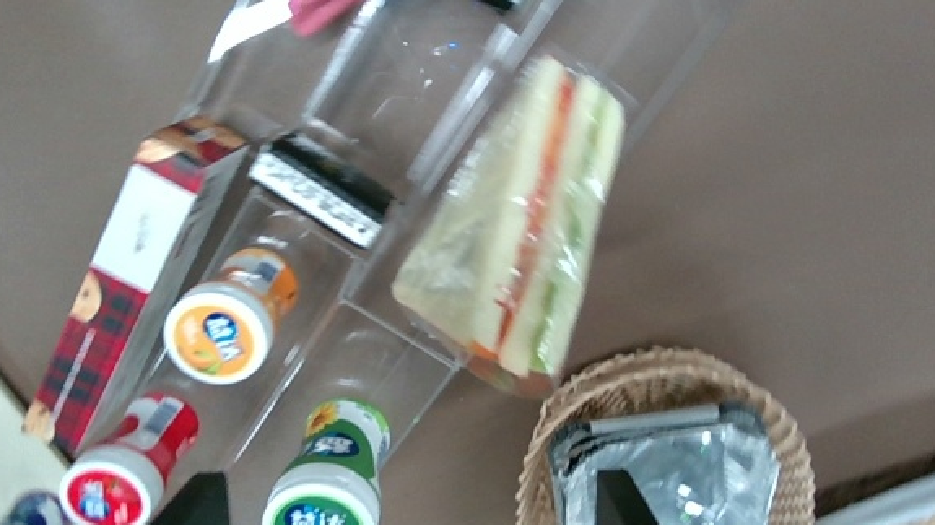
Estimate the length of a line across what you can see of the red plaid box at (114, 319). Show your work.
Physical span: about 25.0 cm
Edge pixels: (57, 444), (207, 118)
Span in the image = sqrt((207 - 57)^2 + (444 - 118)^2) = 359 px
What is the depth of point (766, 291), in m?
0.499
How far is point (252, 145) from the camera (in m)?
0.463
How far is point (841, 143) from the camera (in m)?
0.459
